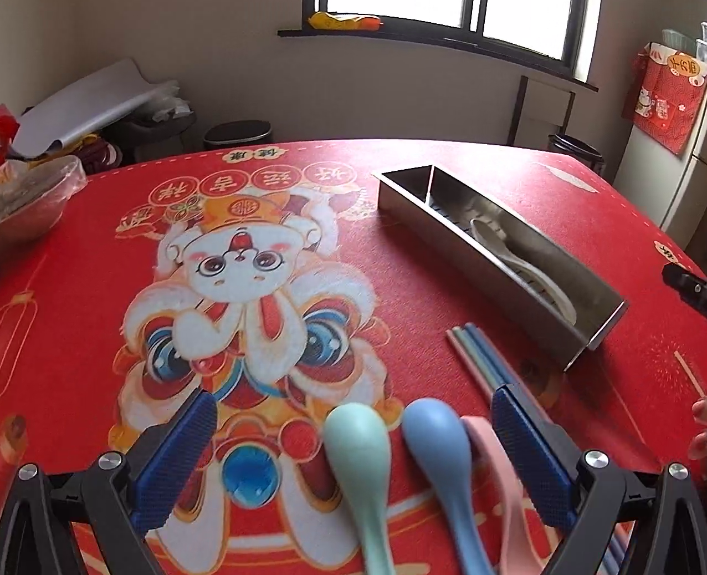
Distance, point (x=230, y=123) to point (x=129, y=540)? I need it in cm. 128.1 centimetres
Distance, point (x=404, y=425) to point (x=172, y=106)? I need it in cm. 105.1 centimetres
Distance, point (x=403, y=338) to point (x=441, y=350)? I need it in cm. 3.0 centimetres
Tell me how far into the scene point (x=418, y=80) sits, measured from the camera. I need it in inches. 45.1 inches
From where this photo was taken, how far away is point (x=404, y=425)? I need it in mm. 193 millimetres
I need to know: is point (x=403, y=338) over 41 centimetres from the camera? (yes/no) no
